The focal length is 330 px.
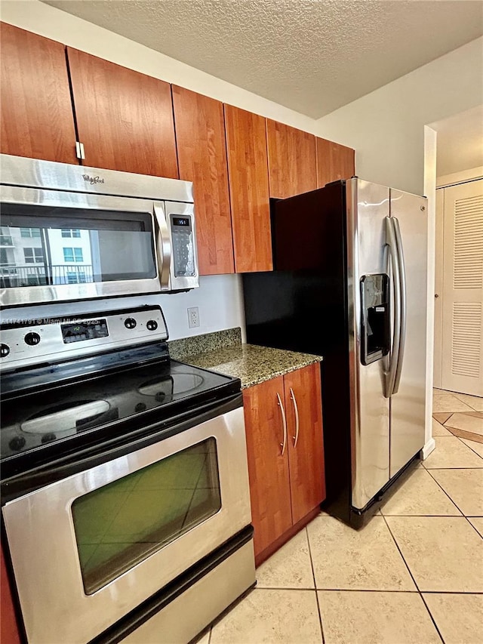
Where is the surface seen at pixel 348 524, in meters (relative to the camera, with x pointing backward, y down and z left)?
(-1.79, 1.08, -0.57)

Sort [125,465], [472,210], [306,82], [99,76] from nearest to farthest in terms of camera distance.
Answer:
[125,465]
[99,76]
[306,82]
[472,210]

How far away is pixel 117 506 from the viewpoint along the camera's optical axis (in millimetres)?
1042

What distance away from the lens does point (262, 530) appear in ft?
4.99

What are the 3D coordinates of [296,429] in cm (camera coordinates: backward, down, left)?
(-163, 53, -27)

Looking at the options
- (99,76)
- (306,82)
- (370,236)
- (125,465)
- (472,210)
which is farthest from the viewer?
(472,210)

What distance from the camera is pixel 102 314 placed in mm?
1453

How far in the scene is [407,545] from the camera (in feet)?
5.39

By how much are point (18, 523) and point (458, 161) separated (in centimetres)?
361

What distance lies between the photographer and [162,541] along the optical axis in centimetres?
114

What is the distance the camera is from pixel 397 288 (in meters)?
1.72

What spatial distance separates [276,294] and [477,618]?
1609 millimetres

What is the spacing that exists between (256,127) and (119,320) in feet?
3.89

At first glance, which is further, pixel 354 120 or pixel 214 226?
pixel 354 120

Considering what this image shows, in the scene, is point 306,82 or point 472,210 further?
point 472,210

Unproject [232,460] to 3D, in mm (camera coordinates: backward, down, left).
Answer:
(-1312, 545, 37)

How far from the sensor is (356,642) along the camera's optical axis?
1.23 metres

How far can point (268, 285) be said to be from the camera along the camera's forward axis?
197cm

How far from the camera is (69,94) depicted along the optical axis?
1149 mm

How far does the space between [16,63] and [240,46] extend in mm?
1132

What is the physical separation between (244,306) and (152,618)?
61.3 inches

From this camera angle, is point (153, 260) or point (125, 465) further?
point (153, 260)

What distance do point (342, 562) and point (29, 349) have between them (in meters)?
1.66
